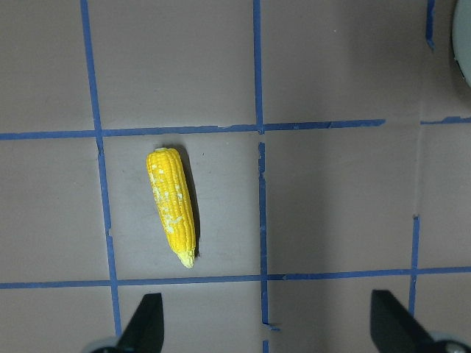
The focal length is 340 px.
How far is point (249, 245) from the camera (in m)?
0.533
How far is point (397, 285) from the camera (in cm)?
54.7
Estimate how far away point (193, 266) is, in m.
0.540
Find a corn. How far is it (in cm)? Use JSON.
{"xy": [164, 162], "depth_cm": 46.4}
